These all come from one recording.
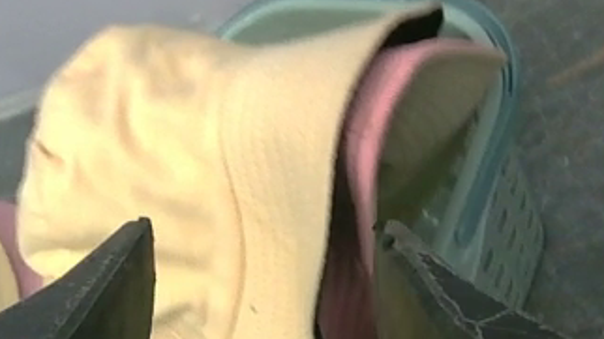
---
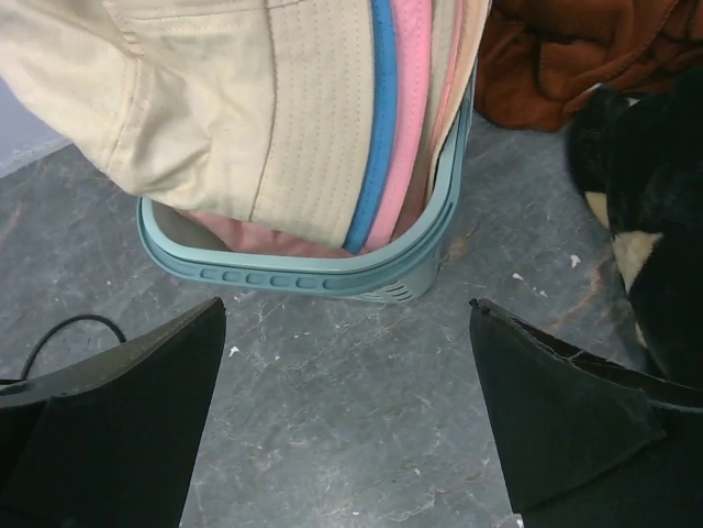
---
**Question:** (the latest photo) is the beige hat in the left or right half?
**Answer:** left

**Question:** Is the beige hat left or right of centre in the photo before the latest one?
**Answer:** left

